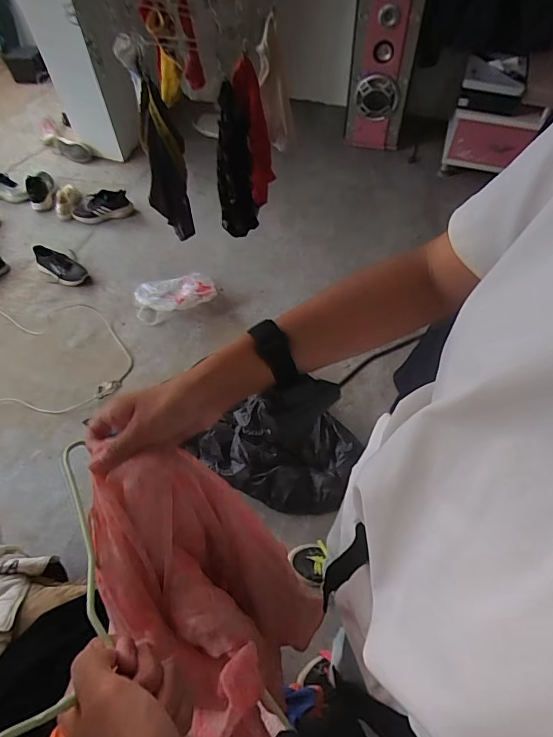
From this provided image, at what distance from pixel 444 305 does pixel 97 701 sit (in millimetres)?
364

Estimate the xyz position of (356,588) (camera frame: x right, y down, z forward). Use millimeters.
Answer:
(70, 193, 380)

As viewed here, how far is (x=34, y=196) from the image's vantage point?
2006mm

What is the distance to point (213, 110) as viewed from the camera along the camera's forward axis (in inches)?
91.04

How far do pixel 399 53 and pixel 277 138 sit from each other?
1.17 meters

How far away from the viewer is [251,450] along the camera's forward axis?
133.0 cm

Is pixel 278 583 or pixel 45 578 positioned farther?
pixel 45 578

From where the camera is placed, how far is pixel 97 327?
1.72 m

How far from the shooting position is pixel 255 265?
1893 mm

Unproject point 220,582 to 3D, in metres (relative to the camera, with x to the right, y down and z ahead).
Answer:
(-0.058, 0.220, 0.444)

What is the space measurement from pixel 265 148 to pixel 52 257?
1.20 m

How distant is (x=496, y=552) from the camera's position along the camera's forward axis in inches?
7.40

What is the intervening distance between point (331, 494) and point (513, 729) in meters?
1.19

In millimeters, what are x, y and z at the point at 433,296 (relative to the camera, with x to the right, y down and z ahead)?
(134, -62, 370)

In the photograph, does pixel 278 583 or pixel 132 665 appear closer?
pixel 132 665

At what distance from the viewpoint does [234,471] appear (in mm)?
1311

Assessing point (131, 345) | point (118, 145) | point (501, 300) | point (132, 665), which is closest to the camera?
point (501, 300)

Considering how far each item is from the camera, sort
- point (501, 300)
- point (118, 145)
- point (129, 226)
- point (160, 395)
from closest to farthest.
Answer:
point (501, 300)
point (160, 395)
point (129, 226)
point (118, 145)

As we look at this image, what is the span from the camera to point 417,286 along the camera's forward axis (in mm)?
368

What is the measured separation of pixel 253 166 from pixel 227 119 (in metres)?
0.15

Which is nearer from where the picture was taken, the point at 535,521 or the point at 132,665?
the point at 535,521

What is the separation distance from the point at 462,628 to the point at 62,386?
162.4cm

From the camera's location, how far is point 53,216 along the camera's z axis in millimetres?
2045
